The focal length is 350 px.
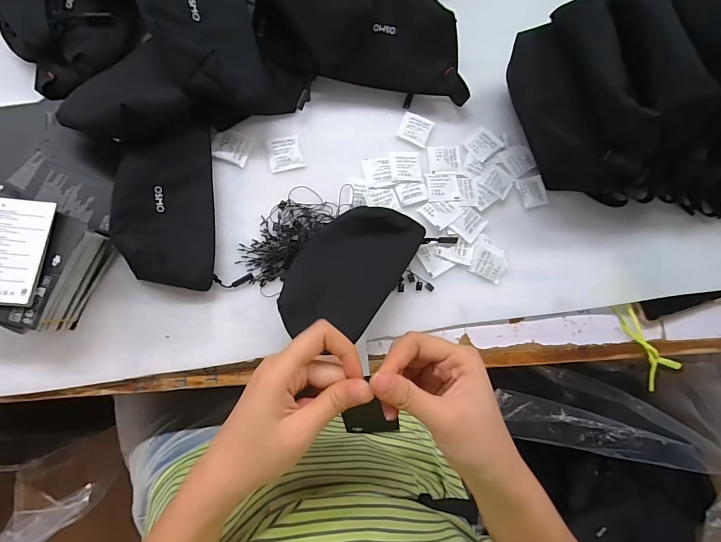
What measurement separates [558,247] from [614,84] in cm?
18.2

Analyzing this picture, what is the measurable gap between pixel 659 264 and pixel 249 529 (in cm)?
53.5

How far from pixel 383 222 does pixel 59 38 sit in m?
0.393

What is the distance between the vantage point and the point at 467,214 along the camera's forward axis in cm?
43.0

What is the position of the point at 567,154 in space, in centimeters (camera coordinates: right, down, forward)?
(22.8, -12.8, 38.6)

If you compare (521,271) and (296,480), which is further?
(521,271)

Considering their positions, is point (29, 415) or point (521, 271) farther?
point (29, 415)

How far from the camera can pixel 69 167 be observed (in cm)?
36.3

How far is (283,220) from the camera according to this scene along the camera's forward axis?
0.405 meters

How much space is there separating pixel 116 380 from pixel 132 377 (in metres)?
0.016

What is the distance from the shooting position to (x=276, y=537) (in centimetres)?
26.3

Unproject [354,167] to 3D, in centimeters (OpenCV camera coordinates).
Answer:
(-0.8, -12.6, 42.9)

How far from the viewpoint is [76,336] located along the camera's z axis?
0.362 meters

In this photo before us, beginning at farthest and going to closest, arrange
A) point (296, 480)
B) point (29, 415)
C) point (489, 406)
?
point (29, 415) > point (296, 480) > point (489, 406)

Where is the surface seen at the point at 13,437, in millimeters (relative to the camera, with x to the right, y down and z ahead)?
(-527, 253, 532)

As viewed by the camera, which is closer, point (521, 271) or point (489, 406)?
point (489, 406)

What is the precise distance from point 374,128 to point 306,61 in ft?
0.355

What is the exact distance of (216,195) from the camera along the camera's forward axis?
403 millimetres

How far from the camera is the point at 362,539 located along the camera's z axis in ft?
0.886

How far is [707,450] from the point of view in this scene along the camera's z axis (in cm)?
41.8

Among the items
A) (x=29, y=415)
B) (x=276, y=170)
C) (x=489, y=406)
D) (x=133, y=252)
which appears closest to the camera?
(x=489, y=406)

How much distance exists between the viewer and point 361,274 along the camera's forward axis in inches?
14.21

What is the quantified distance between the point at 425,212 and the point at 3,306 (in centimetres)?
41.6
